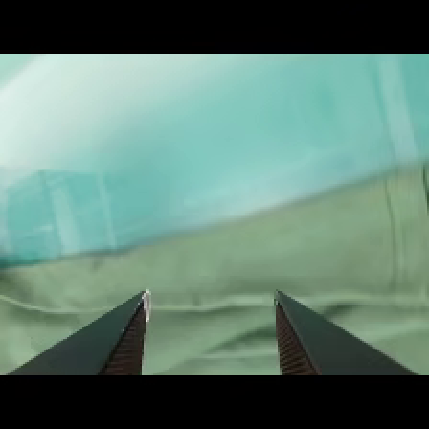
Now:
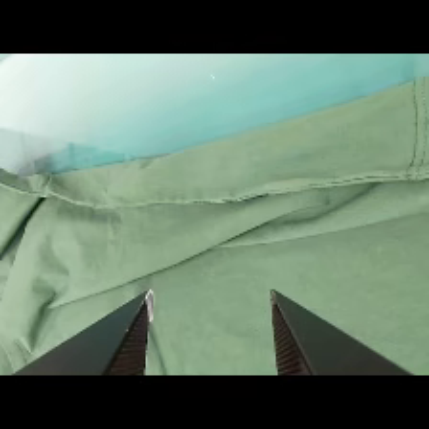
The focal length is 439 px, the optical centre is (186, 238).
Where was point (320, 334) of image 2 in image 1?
on the gripper
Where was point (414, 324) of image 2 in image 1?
out of view
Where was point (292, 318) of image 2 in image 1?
on the gripper
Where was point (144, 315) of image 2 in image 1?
on the gripper
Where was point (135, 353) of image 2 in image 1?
on the gripper
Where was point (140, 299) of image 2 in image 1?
on the gripper
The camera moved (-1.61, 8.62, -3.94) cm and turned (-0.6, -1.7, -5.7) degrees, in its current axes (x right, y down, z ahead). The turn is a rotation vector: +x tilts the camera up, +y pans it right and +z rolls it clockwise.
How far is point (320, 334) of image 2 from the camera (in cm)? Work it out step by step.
Same point in image 1: it moves with the camera, so can't triangulate
Depth ≈ 12.6 cm
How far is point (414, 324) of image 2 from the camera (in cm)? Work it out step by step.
Same point in image 1: out of view, so can't triangulate
Depth ≈ 34.1 cm
